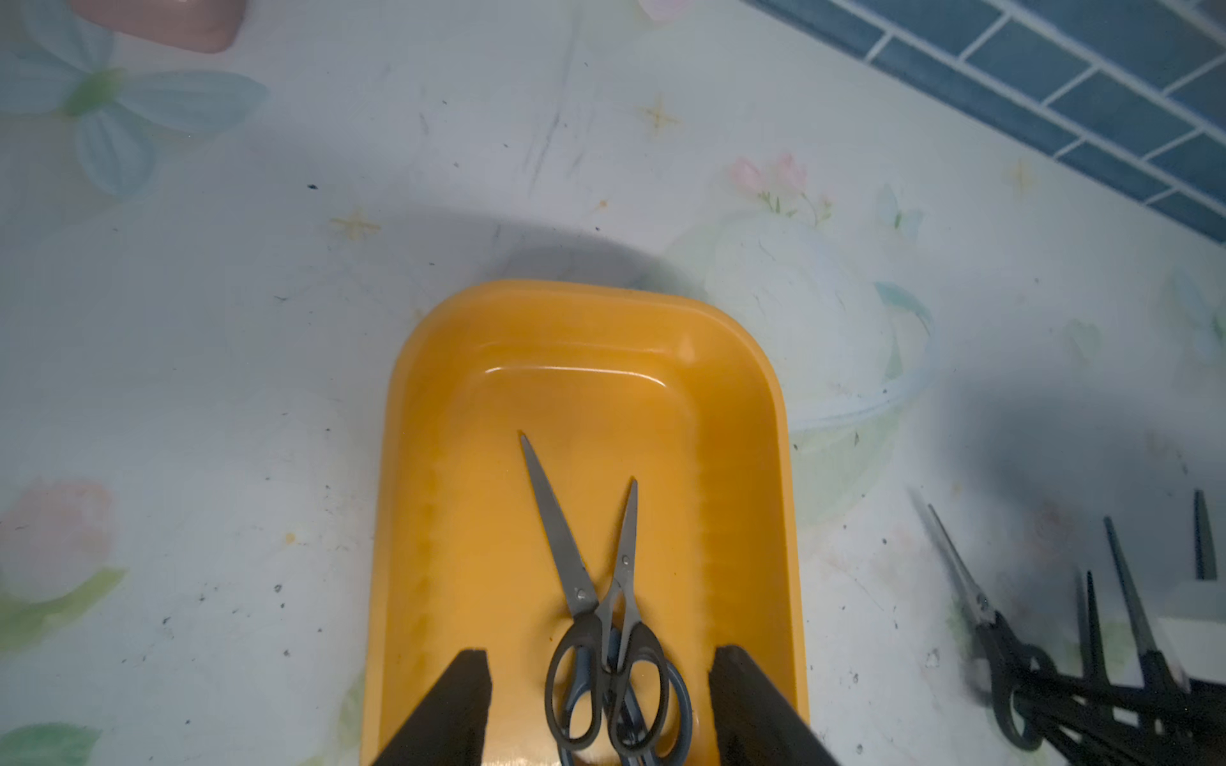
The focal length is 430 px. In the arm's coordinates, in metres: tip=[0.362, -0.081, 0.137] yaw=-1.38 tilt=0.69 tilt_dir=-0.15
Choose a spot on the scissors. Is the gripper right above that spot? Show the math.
Scissors: at (610, 647)
Where the gripper would land: (536, 555)
Gap right in the image ≈ 0.035 m
Gap up in the image ≈ -0.039 m
Image right, in the arm's axes = (cos(yaw), sin(yaw)) = (cos(-1.38), sin(-1.38)) = (0.190, -0.982)
Image up, in the arm's axes = (-sin(yaw), cos(yaw)) = (0.982, 0.190)
Move = gap right * image right + gap up * image up = 0.035 * (0.190, -0.982) + (-0.039) * (0.982, 0.190) = (-0.032, -0.042) m
Target = tip + move = (0.362, -0.081) + (-0.032, -0.042) = (0.330, -0.123) m
Length of the move = sqrt((-0.032)^2 + (-0.042)^2) = 0.053 m
Lined up (within 0.02 m)? 0.053 >= 0.02, so no
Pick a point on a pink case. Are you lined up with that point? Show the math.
Pink case: at (198, 25)
Where the gripper would land: (536, 555)
Gap right in the image ≈ -0.165 m
Gap up in the image ≈ 0.238 m
Image right, in the arm's axes = (cos(yaw), sin(yaw)) = (cos(-1.38), sin(-1.38)) = (0.190, -0.982)
Image up, in the arm's axes = (-sin(yaw), cos(yaw)) = (0.982, 0.190)
Move = gap right * image right + gap up * image up = -0.165 * (0.190, -0.982) + 0.238 * (0.982, 0.190) = (0.202, 0.207) m
Target = tip + move = (0.362, -0.081) + (0.202, 0.207) = (0.564, 0.126) m
Length of the move = sqrt(0.202^2 + 0.207^2) = 0.289 m
Lined up (within 0.02 m)? 0.289 >= 0.02, so no
